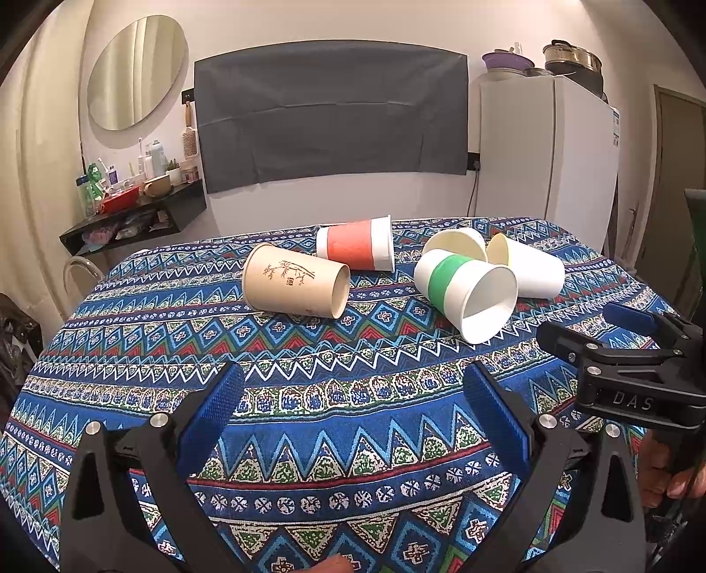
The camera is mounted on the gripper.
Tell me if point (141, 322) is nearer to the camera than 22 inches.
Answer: Yes
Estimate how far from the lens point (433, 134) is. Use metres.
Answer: 0.995 metres
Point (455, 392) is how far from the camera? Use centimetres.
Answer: 18.3 centimetres
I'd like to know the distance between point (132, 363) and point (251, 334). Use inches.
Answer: 5.4 inches
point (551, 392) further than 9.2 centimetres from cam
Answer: Yes
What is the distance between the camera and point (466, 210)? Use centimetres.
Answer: 120.1 centimetres
